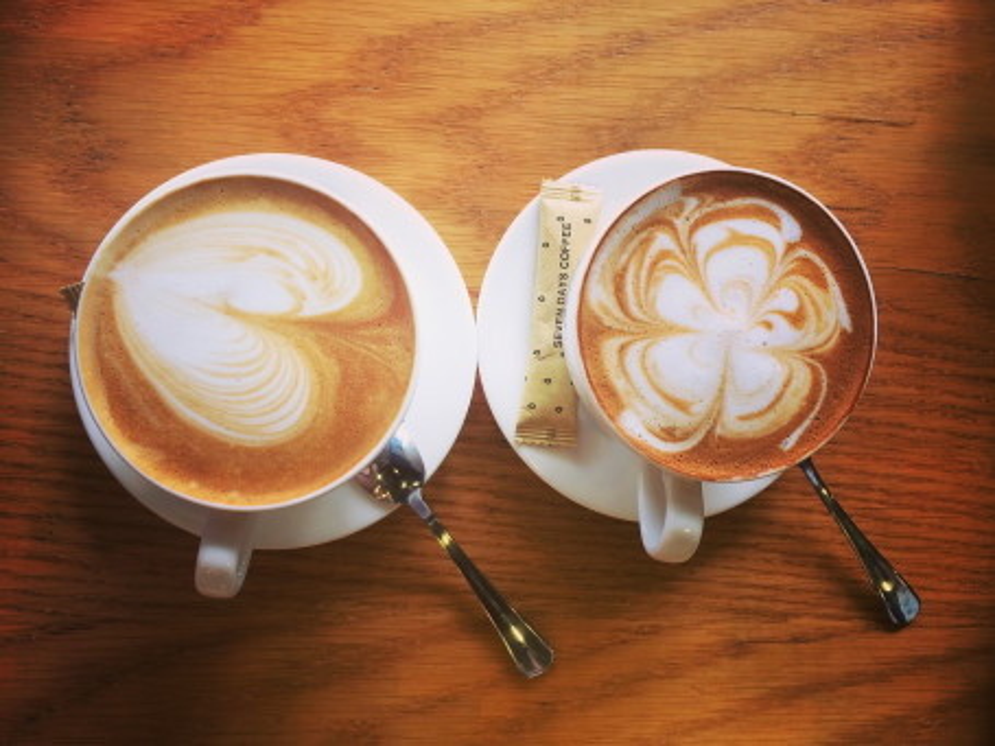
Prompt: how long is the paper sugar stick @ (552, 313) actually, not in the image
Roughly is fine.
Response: 10 centimeters.

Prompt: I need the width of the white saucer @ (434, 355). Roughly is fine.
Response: 15 centimeters.

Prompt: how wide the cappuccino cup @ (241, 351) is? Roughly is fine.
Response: 12 centimeters.

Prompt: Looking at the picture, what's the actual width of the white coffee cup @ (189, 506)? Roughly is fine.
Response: 11 centimeters.

